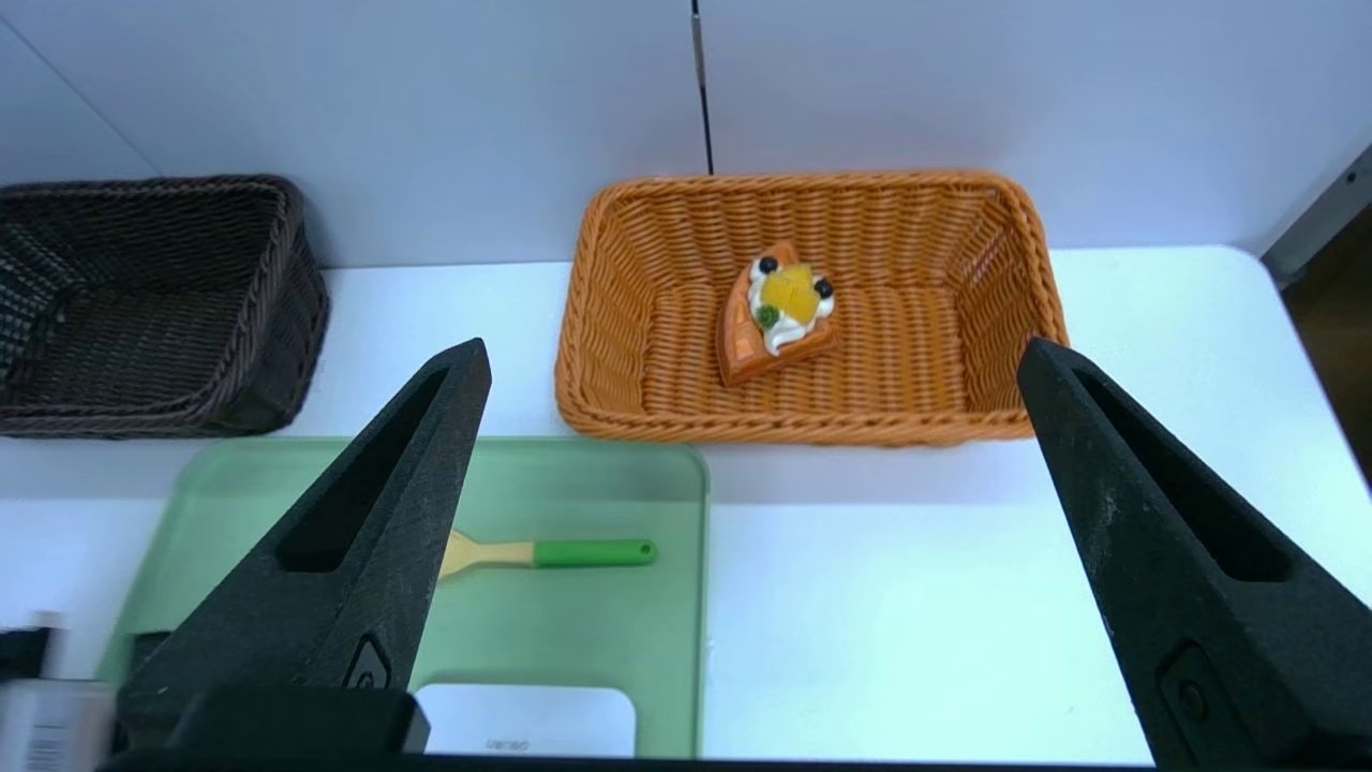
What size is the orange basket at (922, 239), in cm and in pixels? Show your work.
True span ≈ 29.6 cm
Edge pixels: (564, 316), (1060, 305)
Apparent span = √((1060 - 564)² + (316 - 305)²) = 496 px
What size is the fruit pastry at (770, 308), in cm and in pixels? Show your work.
True span ≈ 7.9 cm
Edge pixels: (718, 328), (832, 286)
Apparent span = √((832 - 718)² + (328 - 286)²) = 121 px
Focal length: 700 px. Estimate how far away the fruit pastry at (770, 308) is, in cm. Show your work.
Distance from the camera = focal length × true span / apparent span = 700 × 7.9 / 121 = 45.7 cm
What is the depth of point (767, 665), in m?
0.404
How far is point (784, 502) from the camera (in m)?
0.452
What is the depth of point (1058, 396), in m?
0.103
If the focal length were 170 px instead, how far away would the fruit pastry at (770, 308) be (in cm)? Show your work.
Distance from the camera = focal length × true span / apparent span = 170 × 7.9 / 121 = 11.1 cm
